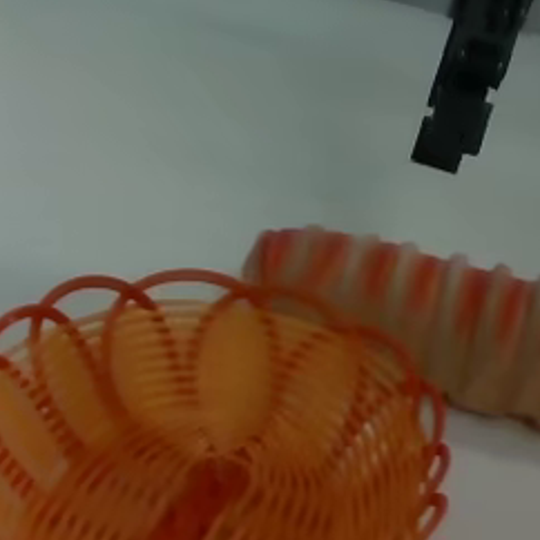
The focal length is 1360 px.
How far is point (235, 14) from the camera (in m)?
0.79
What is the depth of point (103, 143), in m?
0.61
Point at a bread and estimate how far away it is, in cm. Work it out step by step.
Position in the image: (458, 320)
Edges: (433, 383), (466, 265)
Size in pixels = √((466 − 433)² + (383 − 265)²) = 123 px
Actual size ≈ 4.1 cm
Distance = focal length × actual size ÷ size in pixels = 1360 × 4.1 ÷ 123 = 45.3 cm
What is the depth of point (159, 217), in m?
0.55
